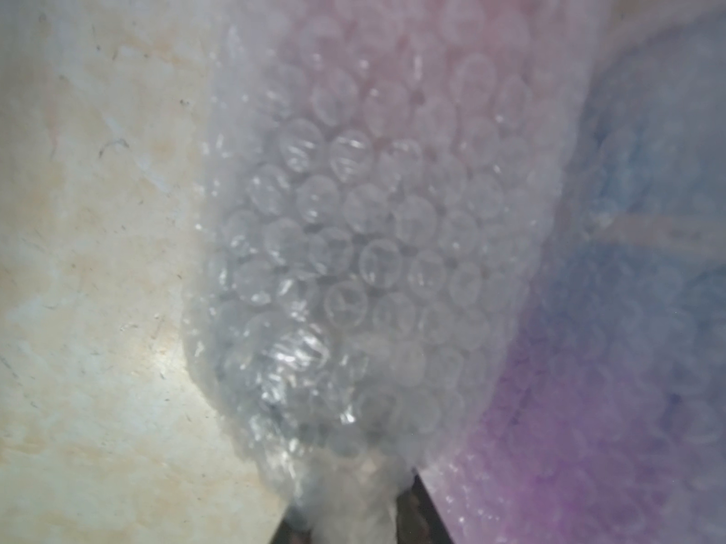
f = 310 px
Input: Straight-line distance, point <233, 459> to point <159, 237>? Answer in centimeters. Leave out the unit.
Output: 12.6
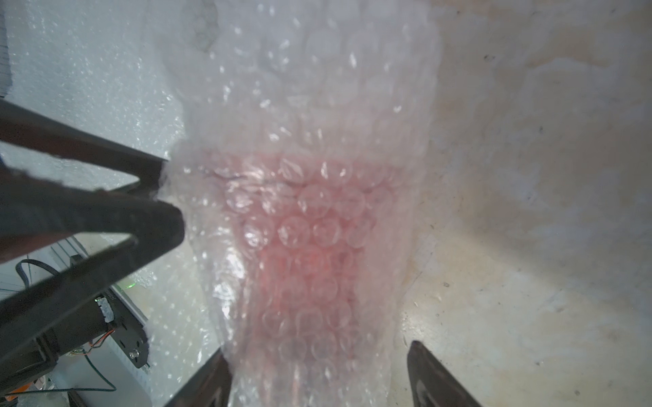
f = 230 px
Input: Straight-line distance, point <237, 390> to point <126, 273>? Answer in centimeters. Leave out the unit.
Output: 6.6
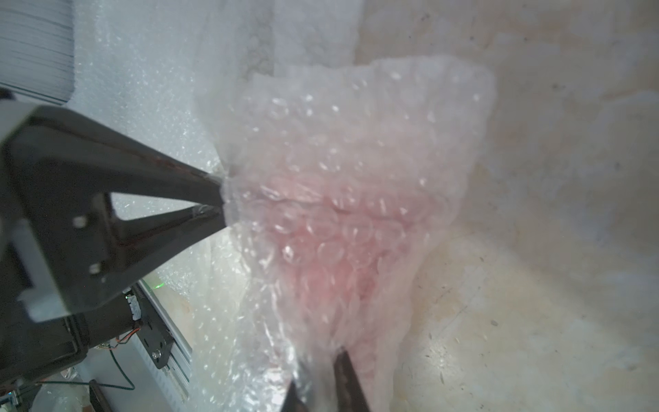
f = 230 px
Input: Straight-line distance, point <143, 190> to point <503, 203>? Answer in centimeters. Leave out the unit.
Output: 16.4
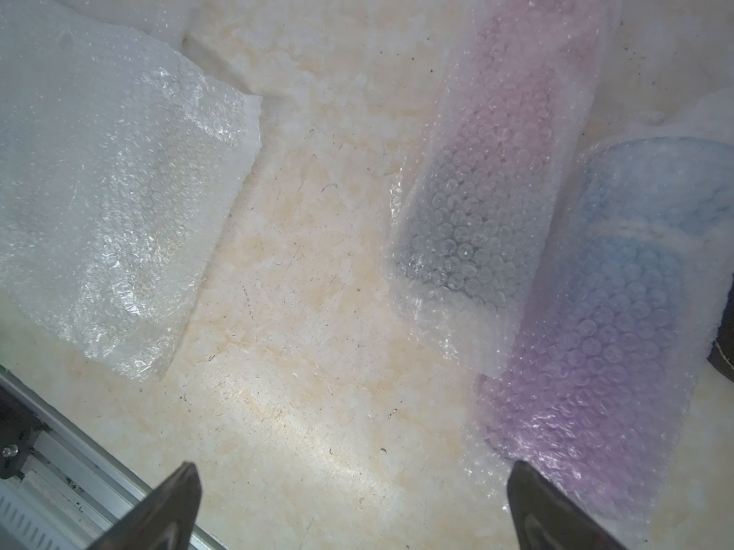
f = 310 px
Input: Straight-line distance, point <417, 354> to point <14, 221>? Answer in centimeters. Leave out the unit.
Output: 49.4
